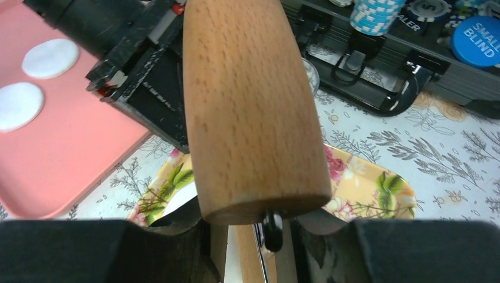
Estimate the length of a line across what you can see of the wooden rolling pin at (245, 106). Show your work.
True size ≈ 3.8 cm
Edges: (186, 117), (311, 95)
Size in the image = sqrt((311 - 186)^2 + (117 - 95)^2) = 127 px
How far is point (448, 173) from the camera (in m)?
0.24
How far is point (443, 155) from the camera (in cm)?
25.1
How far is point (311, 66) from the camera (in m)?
0.26
